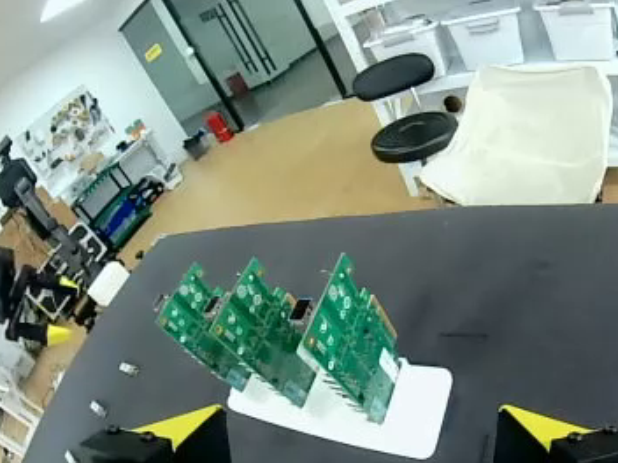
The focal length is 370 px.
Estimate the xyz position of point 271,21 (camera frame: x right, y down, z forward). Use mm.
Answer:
(-462, -2125, 3318)

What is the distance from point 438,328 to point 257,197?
2.443 metres

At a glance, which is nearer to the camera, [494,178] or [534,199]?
[534,199]

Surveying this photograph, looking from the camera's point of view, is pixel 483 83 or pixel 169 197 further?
pixel 169 197

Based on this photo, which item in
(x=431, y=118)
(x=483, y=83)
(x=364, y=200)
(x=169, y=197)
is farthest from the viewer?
(x=169, y=197)

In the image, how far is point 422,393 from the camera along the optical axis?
0.878ft

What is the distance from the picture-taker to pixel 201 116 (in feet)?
15.072

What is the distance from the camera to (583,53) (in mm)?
923

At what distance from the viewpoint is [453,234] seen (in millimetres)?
397

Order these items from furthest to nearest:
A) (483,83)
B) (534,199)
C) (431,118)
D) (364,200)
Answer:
(364,200) → (431,118) → (483,83) → (534,199)

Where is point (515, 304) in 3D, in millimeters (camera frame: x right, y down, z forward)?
(182, 62, 289)

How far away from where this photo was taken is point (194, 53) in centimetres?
388.5

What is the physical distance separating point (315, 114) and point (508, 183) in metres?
2.807

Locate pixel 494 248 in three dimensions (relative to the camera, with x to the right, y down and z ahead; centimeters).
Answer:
(19.1, 1.4, 35.1)

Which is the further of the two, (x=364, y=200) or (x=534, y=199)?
(x=364, y=200)

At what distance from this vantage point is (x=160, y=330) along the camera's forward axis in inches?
21.80

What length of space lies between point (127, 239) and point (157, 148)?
1.346m

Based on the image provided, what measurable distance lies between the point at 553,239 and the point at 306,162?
249.3 centimetres

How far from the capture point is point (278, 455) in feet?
0.957

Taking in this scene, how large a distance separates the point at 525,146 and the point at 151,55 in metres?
4.682

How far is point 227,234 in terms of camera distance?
2.222 feet

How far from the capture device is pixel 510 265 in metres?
0.324

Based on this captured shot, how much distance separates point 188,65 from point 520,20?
3876 millimetres
